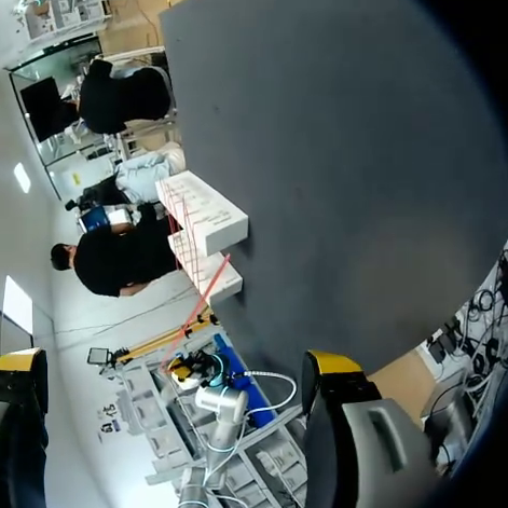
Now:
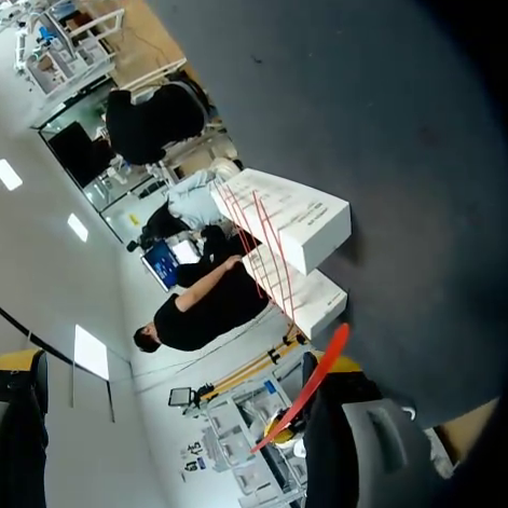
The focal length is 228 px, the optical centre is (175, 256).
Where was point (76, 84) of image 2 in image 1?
[62, 35]
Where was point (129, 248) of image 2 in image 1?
[68, 207]
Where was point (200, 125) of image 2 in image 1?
[165, 110]
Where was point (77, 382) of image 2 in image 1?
[4, 333]
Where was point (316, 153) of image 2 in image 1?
[234, 180]
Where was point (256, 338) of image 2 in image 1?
[171, 312]
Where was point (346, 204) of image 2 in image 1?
[246, 217]
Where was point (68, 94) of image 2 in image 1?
[51, 43]
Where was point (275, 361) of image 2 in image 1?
[187, 335]
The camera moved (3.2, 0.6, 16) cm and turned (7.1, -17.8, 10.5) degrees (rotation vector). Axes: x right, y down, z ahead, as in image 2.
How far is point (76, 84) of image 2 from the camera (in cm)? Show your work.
In image 1: (62, 35)
Lens distortion: too large to triangulate
Depth by eye ≈ 311.9 cm
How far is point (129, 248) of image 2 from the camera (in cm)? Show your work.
In image 1: (68, 207)
Lens distortion: too large to triangulate
Depth by eye ≈ 374.4 cm
